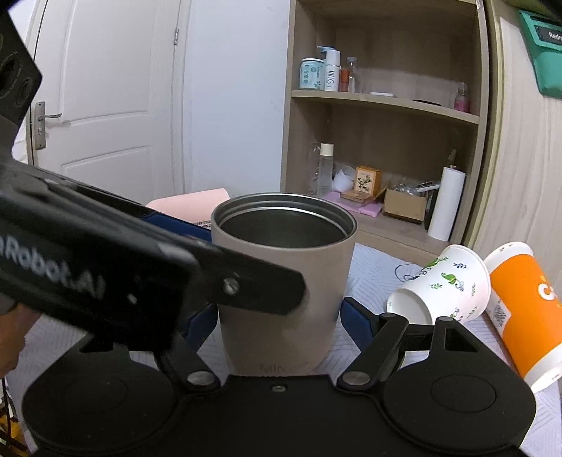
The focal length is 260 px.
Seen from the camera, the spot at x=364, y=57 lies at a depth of 0.669 m.
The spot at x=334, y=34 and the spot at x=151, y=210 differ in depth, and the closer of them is the spot at x=151, y=210.
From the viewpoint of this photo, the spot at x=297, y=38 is 0.532 m away.
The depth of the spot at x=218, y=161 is 1.308 m.
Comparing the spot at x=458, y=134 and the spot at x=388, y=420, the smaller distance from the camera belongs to the spot at x=388, y=420.
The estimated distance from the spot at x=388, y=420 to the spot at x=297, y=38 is 0.758 m.
